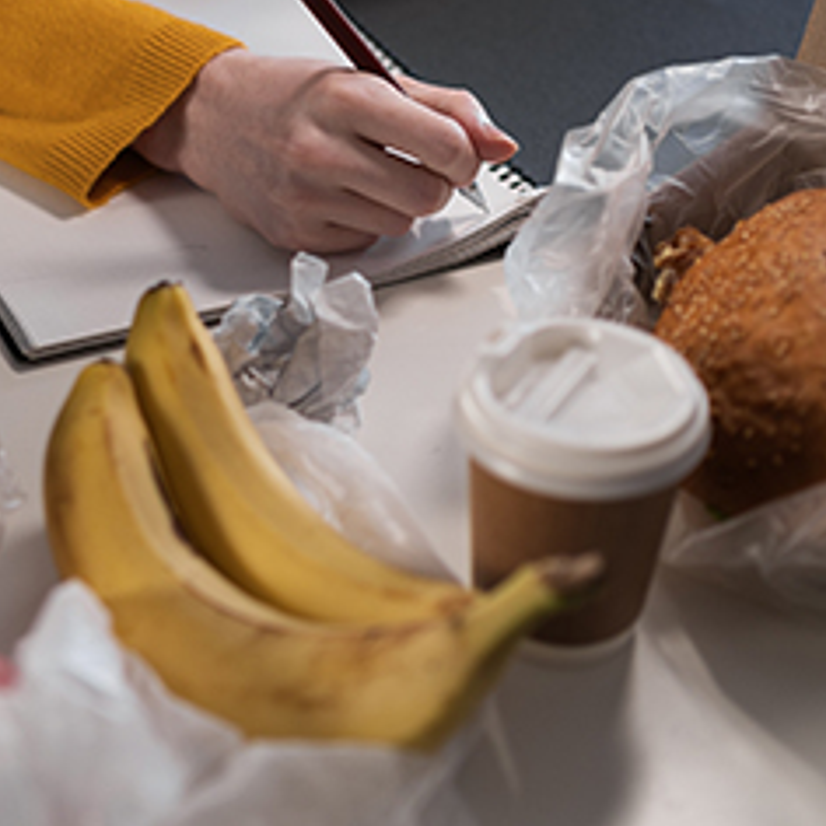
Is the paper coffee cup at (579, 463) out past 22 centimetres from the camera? yes
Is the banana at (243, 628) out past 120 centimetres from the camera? no
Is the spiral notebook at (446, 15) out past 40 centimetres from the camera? yes
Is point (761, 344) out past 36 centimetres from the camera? yes
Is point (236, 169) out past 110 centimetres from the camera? no
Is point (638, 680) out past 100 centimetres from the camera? no
